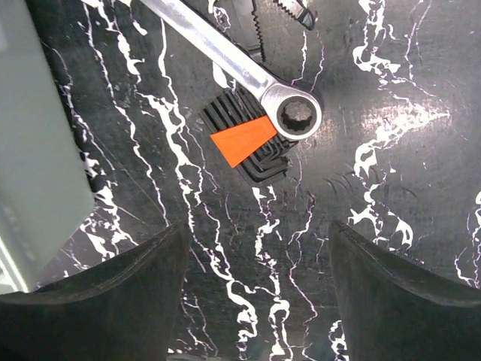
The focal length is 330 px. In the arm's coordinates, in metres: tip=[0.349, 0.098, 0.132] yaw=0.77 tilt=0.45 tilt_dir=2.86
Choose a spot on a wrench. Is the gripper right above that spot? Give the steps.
Wrench: at (276, 94)
Going straight down, the gripper lands at: (293, 140)
Gap right in the picture ≈ -0.012 m
Gap up in the picture ≈ 0.037 m
Picture right, in the arm's axes = (cos(yaw), sin(yaw)) = (cos(0.77), sin(0.77)) = (0.718, 0.696)
Picture up, in the arm's axes = (-sin(yaw), cos(yaw)) = (-0.696, 0.718)
Move = gap right × picture right + gap up × picture up = -0.012 × (0.718, 0.696) + 0.037 × (-0.696, 0.718) = (-0.034, 0.018) m
Goal = tip + move = (0.349, 0.098) + (-0.034, 0.018) = (0.315, 0.116) m
Distance to move = √((-0.034)² + 0.018²) = 0.038 m
Lined up (within 0.02 m)? 0.038 ≥ 0.02, so no
